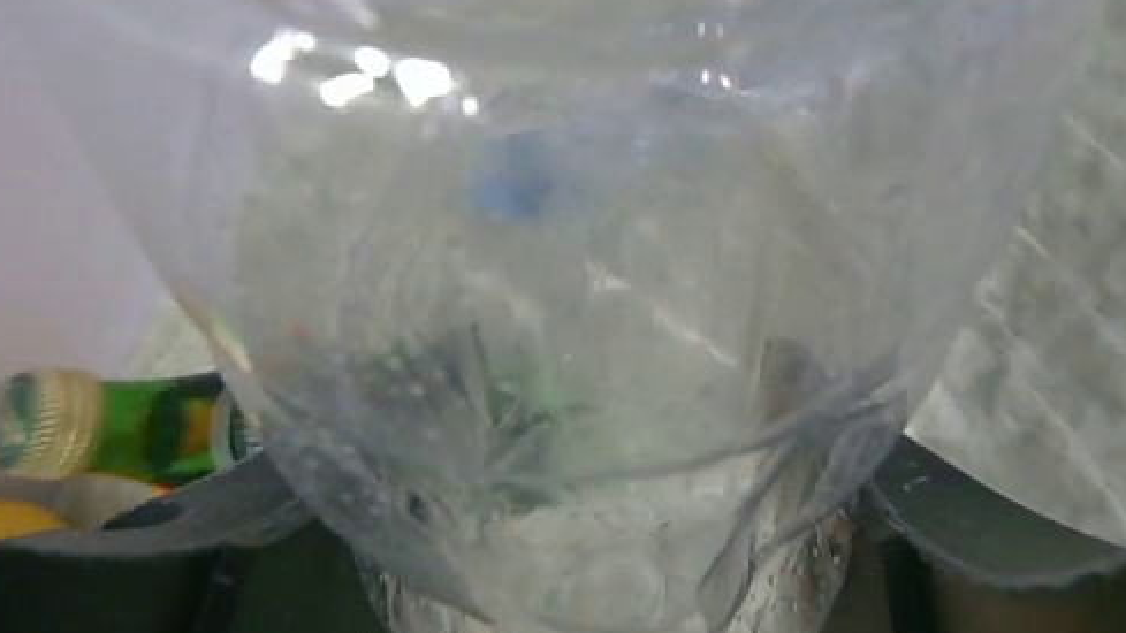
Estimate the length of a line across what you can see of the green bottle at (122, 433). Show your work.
Physical size ≈ 2.6 cm
Endpoints: (122, 474), (124, 380)
Size in pixels = √((124 - 122)² + (474 - 380)²) = 94 px
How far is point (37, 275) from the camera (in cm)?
50.7
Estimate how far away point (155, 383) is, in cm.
25.5
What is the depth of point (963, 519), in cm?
7.6
